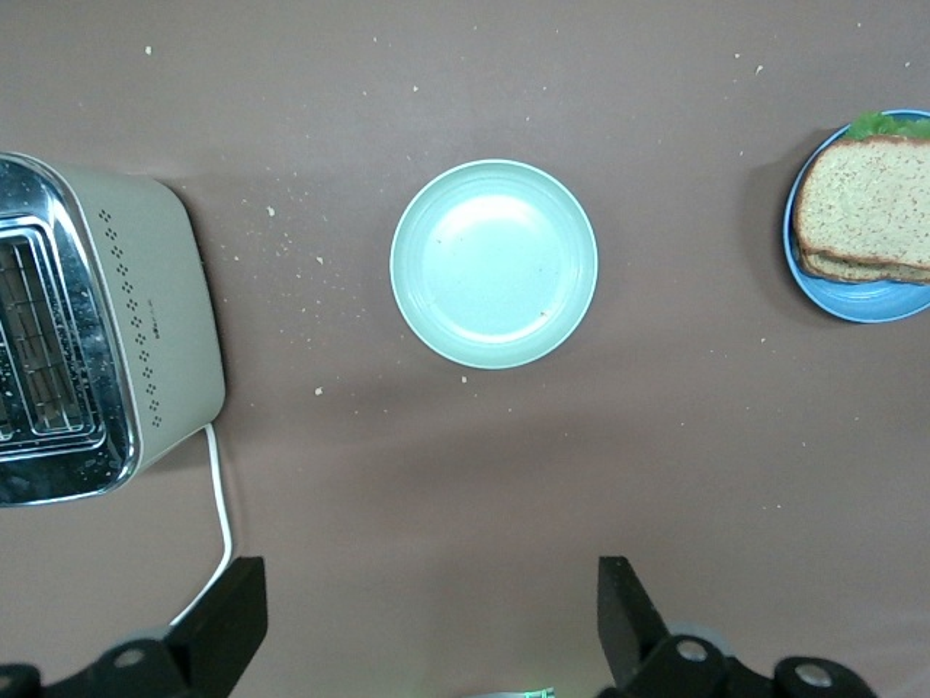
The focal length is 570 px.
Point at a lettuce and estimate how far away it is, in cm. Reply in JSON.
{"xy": [874, 122], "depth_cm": 51.7}
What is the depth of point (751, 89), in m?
0.534
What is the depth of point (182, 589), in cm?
63.3
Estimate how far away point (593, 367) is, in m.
0.587
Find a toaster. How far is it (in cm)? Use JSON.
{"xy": [111, 370], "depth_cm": 39.7}
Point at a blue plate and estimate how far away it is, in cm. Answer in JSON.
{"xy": [491, 250], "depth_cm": 55.5}
